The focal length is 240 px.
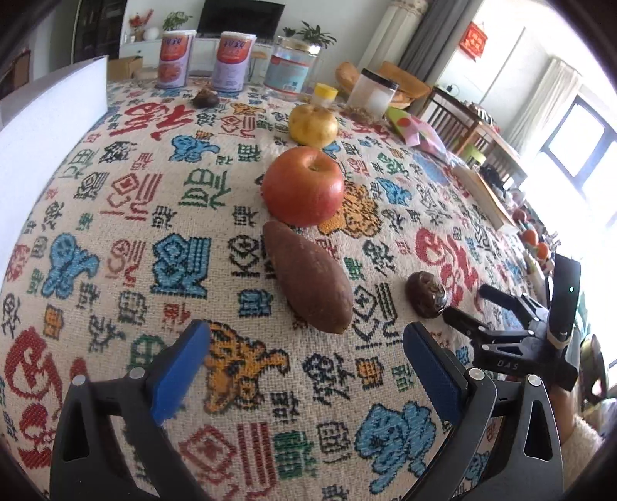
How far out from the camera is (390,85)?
14.44 inches

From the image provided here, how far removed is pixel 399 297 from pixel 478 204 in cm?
42.9

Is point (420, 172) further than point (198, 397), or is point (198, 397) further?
point (420, 172)

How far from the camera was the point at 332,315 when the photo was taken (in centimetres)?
13.3

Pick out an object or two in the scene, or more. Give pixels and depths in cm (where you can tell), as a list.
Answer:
- dark brown round fruit [427,295]: 18.3 cm
- red apple [303,187]: 16.8 cm
- clear jar [295,69]
- brown sweet potato [307,282]: 13.4 cm
- white board [42,127]
- yellow pear [313,126]: 26.1 cm

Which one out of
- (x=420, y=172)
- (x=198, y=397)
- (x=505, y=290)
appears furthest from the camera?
(x=420, y=172)

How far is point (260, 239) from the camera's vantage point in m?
0.184

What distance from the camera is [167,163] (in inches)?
7.87

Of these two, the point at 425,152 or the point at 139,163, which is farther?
the point at 425,152

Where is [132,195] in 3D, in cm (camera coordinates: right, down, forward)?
(-15.3, -5.3, 16.5)

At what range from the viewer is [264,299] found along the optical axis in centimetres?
15.7

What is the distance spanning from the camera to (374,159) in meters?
0.343

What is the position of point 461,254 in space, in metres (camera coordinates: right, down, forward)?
(0.213, -0.001, 0.277)

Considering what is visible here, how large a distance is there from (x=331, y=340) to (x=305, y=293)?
0.152 ft

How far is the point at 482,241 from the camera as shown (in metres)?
0.324

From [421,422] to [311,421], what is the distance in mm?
92

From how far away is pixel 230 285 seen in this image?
0.506 feet

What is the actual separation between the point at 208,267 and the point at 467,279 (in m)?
0.292
